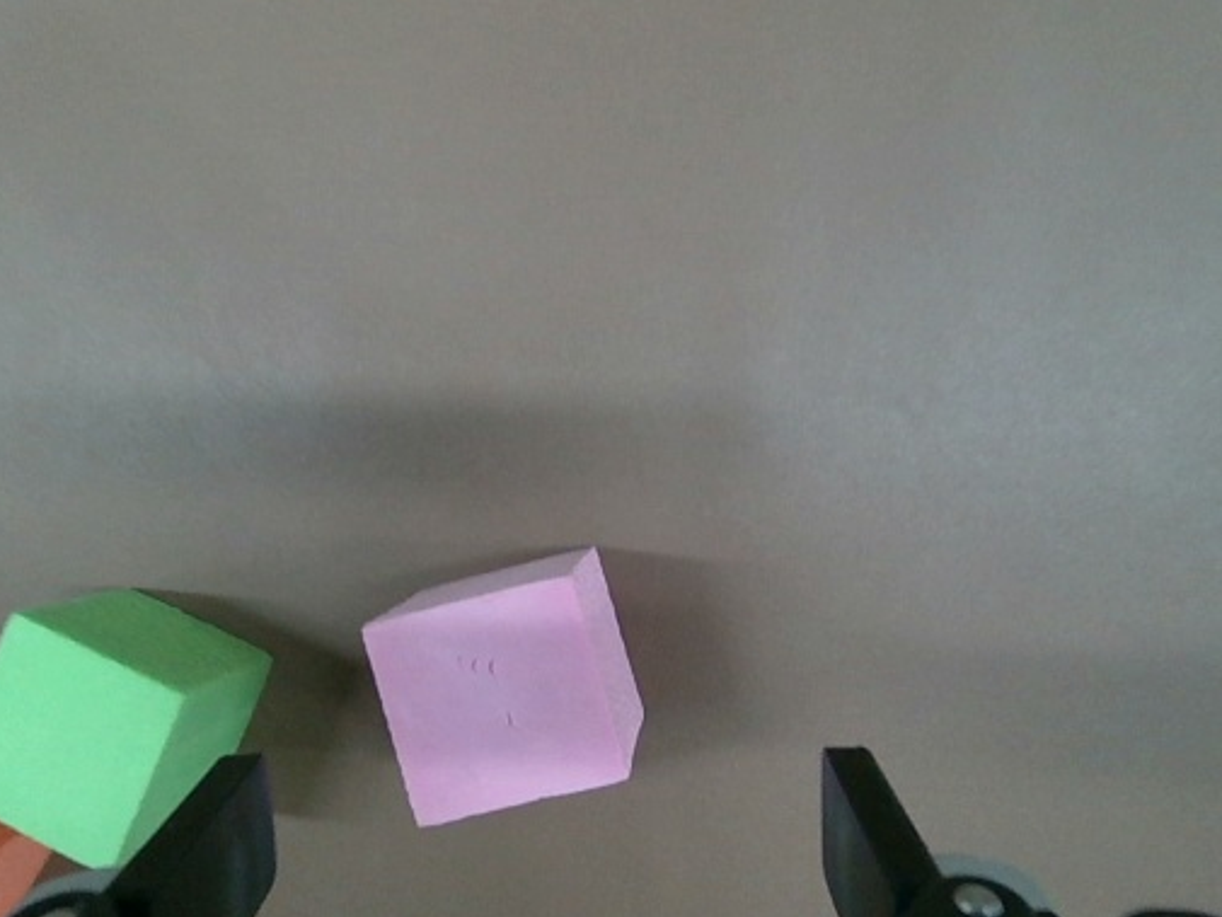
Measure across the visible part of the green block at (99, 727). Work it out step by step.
Physical size ≈ 8.1 cm
Opposite edges: (42, 843), (162, 603)
Apparent size = √((162 - 42)² + (843 - 603)²) = 268 px
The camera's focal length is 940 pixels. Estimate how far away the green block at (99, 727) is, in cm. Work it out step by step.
Distance = focal length × physical size / apparent size = 940 × 8.1 / 268 = 28.4 cm
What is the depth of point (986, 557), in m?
0.30
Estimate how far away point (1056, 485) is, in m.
0.30
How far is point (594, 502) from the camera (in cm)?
31.7
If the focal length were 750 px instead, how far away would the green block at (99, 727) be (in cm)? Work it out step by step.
Distance = focal length × physical size / apparent size = 750 × 8.1 / 268 = 22.7 cm
